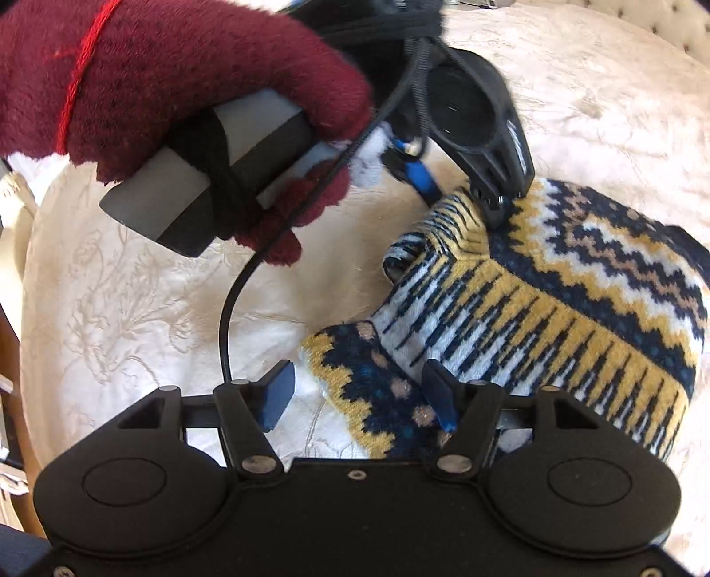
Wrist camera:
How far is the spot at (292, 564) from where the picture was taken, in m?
0.034 metres.

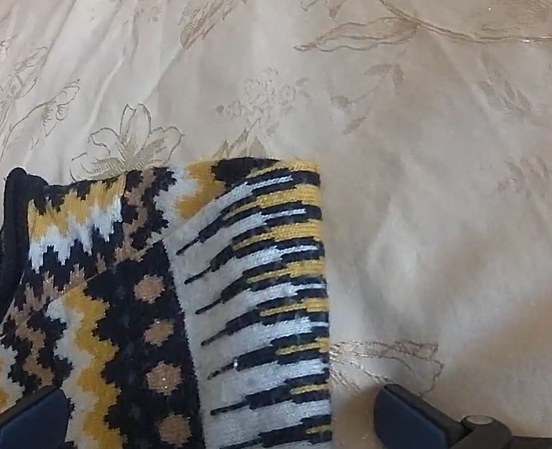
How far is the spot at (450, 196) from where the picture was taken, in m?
0.133 metres.

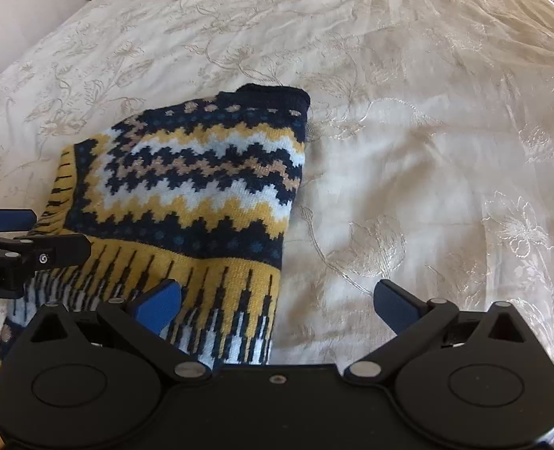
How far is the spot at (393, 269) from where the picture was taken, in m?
0.173 metres.

